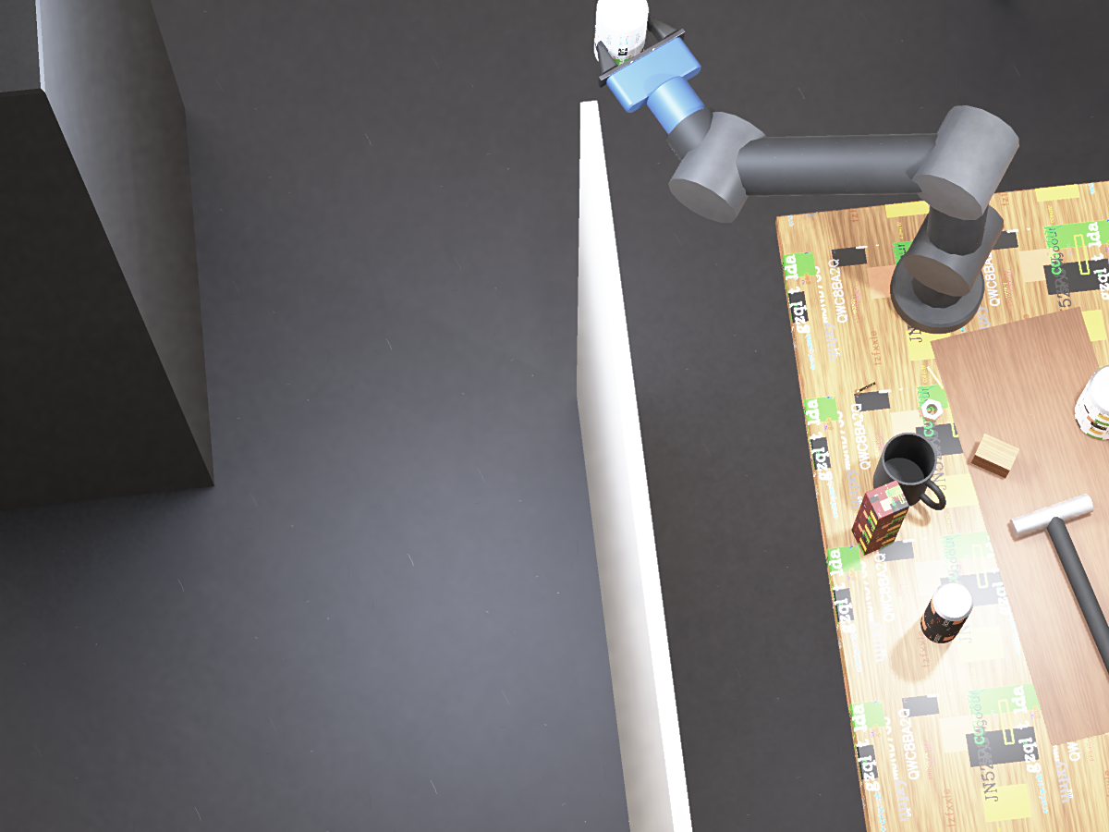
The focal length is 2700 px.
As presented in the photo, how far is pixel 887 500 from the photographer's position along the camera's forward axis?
348.0cm

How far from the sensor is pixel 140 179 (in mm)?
3834

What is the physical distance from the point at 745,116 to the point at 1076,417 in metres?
1.141

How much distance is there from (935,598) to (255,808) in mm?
1299

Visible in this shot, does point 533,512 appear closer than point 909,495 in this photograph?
No

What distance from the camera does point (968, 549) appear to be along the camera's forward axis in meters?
3.647

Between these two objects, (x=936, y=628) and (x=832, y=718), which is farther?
(x=832, y=718)

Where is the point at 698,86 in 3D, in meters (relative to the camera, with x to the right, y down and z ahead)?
(0.248, -0.568, 4.652)

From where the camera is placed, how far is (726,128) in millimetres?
3429

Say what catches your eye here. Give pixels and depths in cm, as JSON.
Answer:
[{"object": "block", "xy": [994, 456], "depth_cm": 364.7}, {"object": "can", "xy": [946, 612], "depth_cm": 348.2}]

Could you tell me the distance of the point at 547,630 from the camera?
4355mm

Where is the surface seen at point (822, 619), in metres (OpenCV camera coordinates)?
(0.434, 0.329, 4.360)

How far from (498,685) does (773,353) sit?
72.4 centimetres

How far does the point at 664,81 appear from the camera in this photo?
3.489 meters

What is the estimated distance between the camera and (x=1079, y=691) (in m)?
3.586

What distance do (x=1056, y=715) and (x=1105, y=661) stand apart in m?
0.096

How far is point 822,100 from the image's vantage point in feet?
15.234

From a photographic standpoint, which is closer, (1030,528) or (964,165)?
(964,165)
